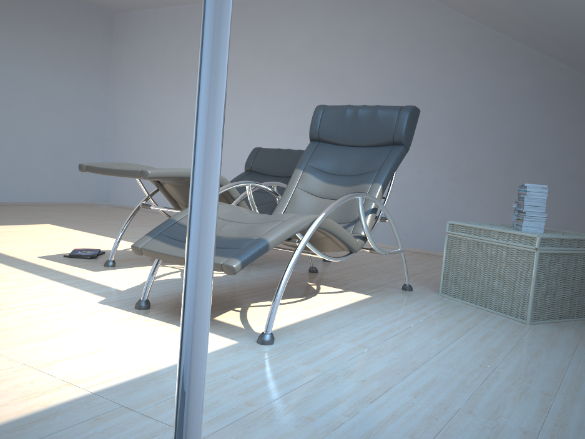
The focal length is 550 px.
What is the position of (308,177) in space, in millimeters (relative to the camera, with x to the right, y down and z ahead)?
(104, -278, 3679)

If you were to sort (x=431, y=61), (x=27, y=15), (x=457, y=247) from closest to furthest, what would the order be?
(x=457, y=247), (x=431, y=61), (x=27, y=15)

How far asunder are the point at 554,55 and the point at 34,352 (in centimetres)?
493

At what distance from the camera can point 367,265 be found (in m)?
4.85

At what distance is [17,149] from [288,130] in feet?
12.0

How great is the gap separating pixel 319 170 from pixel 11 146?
5.38 meters

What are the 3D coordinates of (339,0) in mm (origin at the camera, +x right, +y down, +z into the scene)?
(545, -2542, 6457)

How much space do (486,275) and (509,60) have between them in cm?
296

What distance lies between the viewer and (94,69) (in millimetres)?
8305

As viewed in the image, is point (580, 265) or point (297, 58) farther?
point (297, 58)

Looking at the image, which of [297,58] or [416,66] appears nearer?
[416,66]

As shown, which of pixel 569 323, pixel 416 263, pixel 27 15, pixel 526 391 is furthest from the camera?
pixel 27 15

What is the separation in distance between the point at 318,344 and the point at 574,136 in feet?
13.0

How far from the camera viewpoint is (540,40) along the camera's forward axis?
15.5ft

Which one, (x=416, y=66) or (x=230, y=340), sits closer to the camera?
(x=230, y=340)

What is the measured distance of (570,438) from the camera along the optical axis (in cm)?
169

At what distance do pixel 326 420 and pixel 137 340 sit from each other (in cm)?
97

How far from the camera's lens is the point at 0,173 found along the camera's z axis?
7284mm

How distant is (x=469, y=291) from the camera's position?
3555mm

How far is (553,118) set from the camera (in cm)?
527

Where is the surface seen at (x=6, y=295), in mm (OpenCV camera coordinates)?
(-1452, 387, 2824)

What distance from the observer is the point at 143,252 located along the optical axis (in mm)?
2557

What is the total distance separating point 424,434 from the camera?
5.37 feet
